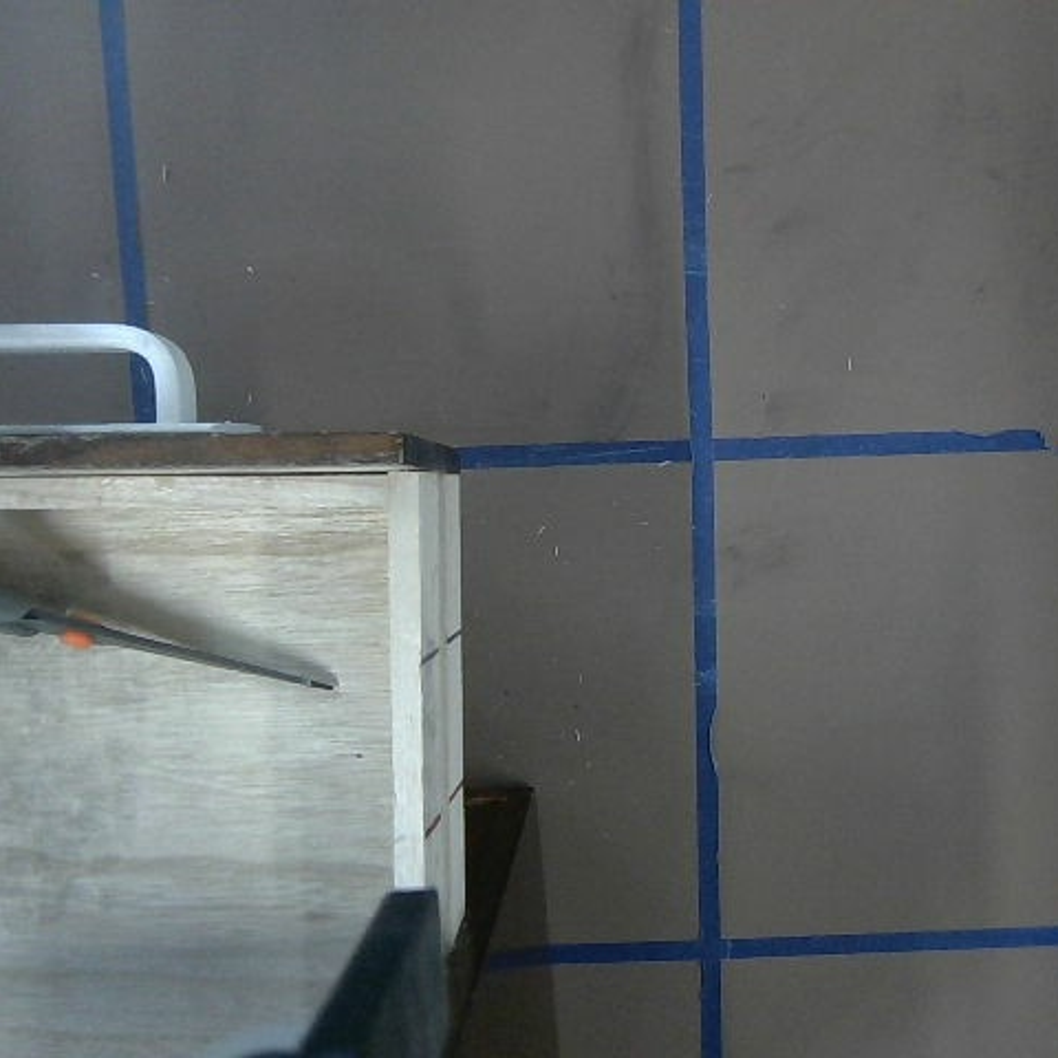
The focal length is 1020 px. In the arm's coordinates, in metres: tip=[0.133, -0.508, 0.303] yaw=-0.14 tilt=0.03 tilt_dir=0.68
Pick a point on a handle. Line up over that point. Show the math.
Handle: pixel (60, 340)
Going straight down, the gripper lands at: (688, 607)
Gap right in the picture ≈ -0.197 m
Gap up in the picture ≈ 0.111 m
Picture right, in the arm's axes = (cos(yaw), sin(yaw)) = (cos(-0.14), sin(-0.14)) = (0.990, -0.140)
Picture up, in the arm's axes = (-sin(yaw), cos(yaw)) = (0.140, 0.990)
Move = gap right · picture right + gap up · picture up = -0.197 · (0.990, -0.140) + 0.111 · (0.140, 0.990) = (-0.179, 0.137) m
Target = tip + move = (0.133, -0.508) + (-0.179, 0.137) = (-0.046, -0.371) m
Distance to move = √((-0.179)² + 0.137²) = 0.225 m
Lined up already (within 0.02 m)? 0.225 ≥ 0.02, so no
